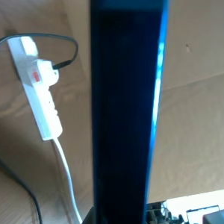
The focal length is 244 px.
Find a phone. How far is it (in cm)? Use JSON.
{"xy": [126, 112], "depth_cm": 4.5}
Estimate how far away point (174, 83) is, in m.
0.851
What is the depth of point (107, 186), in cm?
5.1
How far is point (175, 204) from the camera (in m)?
2.959
